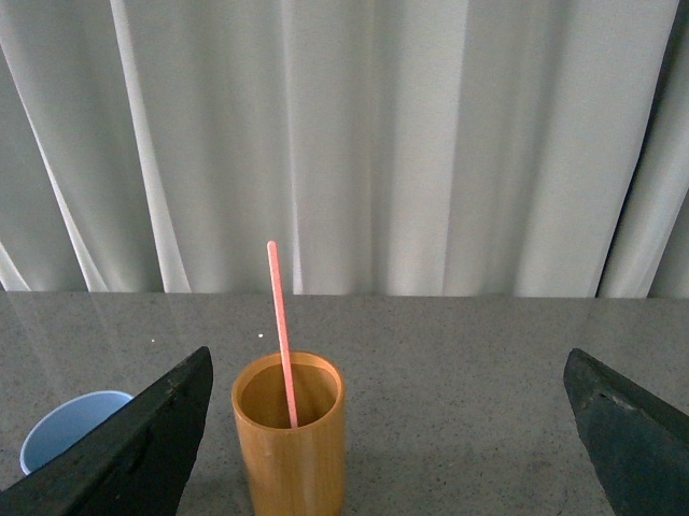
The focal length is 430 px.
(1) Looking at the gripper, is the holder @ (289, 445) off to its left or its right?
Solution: left
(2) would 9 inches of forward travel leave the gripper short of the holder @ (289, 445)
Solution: nope
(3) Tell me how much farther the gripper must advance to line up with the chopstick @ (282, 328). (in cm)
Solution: ~19 centimetres
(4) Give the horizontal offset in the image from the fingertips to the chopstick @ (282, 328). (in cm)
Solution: left by 6 centimetres
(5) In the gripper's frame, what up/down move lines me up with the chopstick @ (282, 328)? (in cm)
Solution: down by 14 centimetres
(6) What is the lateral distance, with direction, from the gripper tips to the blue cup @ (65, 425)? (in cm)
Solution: left by 23 centimetres
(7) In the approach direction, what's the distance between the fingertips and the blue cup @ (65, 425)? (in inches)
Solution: ~6 inches
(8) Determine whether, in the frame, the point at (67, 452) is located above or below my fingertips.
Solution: below
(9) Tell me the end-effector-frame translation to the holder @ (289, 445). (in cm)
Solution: left by 5 centimetres, down by 18 centimetres, forward by 11 centimetres
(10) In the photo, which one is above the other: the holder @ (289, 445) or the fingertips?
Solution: the fingertips
